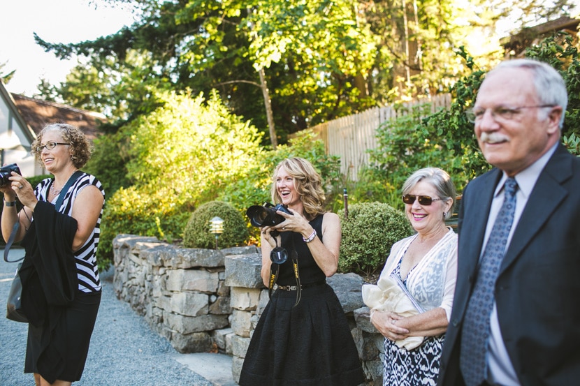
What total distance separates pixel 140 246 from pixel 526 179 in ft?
19.0

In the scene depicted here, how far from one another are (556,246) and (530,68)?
541 millimetres

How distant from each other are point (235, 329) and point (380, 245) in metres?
1.50

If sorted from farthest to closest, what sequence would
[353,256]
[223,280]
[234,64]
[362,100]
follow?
[362,100] > [234,64] > [223,280] > [353,256]

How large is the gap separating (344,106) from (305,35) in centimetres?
519

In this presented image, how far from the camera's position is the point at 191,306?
5129mm

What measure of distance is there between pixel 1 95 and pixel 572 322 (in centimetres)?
2036

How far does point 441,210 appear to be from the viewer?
2.36 meters

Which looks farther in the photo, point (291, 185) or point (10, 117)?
point (10, 117)

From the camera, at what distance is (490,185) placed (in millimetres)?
1648

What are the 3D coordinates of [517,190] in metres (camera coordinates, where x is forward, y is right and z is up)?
(1.54, 0.73, 0.01)

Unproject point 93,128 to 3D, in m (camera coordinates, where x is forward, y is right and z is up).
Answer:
(22.45, -9.27, 3.03)

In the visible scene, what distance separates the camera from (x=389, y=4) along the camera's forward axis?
11.6 meters

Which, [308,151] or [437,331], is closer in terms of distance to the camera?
[437,331]

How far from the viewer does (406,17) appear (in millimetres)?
11328

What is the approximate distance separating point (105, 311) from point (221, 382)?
11.1 feet

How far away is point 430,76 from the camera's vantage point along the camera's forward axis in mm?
10445

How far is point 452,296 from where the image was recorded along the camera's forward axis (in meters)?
2.07

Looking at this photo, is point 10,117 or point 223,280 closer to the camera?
point 223,280

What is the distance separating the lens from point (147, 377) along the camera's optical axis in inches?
178

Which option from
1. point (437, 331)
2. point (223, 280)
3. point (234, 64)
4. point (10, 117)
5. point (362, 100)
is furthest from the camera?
point (10, 117)

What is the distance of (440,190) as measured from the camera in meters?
2.36

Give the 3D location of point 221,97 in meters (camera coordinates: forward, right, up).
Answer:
(12.37, -1.79, 2.48)
